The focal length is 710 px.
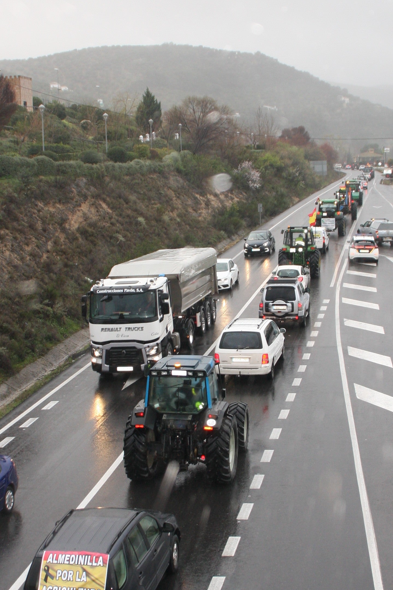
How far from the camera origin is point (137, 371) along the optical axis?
2244cm

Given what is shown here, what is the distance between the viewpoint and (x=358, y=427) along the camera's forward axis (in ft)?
58.3

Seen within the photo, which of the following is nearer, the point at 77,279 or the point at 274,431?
the point at 274,431

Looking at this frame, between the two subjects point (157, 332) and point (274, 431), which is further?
point (157, 332)

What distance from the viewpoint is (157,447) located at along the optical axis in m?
14.5

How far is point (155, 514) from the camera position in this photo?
10961 millimetres

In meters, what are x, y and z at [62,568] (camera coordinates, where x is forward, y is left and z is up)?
(8.95, 1.72, -3.50)

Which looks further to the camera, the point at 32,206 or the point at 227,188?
the point at 227,188

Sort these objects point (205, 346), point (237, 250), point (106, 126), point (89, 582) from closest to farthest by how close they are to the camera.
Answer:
point (89, 582) → point (205, 346) → point (237, 250) → point (106, 126)

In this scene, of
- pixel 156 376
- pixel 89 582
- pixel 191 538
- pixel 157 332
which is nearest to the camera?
pixel 89 582

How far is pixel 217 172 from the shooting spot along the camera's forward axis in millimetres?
75467

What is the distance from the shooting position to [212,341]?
27.7 meters

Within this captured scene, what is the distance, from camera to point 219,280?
3816cm

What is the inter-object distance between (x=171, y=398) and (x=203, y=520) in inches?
105

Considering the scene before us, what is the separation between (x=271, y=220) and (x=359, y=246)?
1021 inches

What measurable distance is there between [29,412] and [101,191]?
3067 cm

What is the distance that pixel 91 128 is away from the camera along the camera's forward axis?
75.7 metres

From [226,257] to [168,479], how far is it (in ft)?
116

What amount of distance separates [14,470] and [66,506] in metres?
1.35

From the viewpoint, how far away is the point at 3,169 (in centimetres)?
4122

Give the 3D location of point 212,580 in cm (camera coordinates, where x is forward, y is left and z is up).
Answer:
(1105, -25, -451)

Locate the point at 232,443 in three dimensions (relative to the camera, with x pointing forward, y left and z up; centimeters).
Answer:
(1458, -75, -309)

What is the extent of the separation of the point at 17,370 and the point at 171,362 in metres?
10.7
